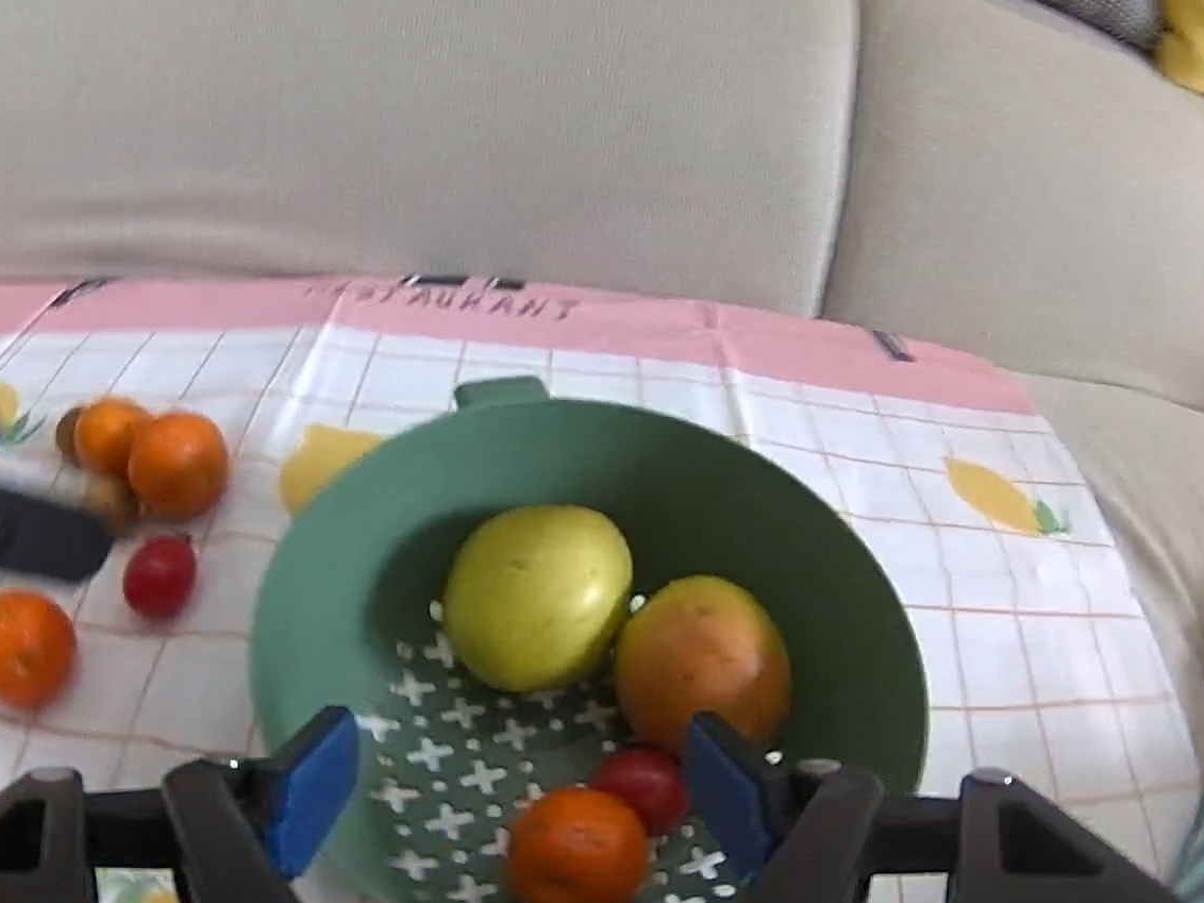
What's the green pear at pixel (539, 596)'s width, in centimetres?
roughly 6.5 cm

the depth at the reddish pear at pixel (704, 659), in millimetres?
roughly 249 mm

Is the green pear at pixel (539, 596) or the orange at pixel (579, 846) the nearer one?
the orange

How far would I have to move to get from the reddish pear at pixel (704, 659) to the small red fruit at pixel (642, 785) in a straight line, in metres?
roughly 0.047 m

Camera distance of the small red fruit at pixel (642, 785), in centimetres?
roughly 25.4 cm

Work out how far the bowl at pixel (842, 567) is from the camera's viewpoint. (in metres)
roughly 0.260 m

